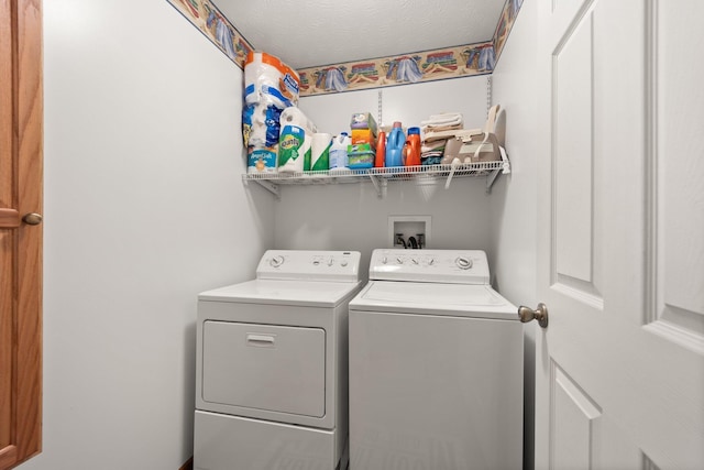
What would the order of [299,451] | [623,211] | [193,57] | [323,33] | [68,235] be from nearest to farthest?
[623,211] → [68,235] → [299,451] → [193,57] → [323,33]

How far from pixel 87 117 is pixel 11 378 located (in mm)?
841

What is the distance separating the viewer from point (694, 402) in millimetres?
361

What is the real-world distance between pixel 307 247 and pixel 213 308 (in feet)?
3.21

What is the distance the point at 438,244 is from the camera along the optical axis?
6.73 ft

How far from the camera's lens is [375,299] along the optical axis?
4.38 ft

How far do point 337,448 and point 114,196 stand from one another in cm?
139

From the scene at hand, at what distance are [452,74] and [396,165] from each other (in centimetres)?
86

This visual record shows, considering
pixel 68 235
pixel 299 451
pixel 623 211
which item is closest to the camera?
pixel 623 211

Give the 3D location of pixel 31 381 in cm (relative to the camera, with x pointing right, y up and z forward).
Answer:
(-93, -42, 83)

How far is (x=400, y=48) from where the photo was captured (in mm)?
2014

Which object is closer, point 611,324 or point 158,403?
point 611,324

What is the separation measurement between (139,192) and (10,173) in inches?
17.2

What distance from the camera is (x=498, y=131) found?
1.71 meters

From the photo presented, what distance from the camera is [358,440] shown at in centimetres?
124

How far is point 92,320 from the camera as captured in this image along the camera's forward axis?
104 cm

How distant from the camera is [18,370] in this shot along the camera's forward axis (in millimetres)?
801

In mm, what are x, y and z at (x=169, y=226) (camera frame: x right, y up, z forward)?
(-859, 42, 1357)

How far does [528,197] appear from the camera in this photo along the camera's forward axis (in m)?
1.24

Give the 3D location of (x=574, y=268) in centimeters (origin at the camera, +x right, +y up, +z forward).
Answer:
(52, -8, 67)

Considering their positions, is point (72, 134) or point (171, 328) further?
point (171, 328)

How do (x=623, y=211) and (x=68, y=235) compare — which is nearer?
(x=623, y=211)

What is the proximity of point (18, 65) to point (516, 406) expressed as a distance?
6.37ft
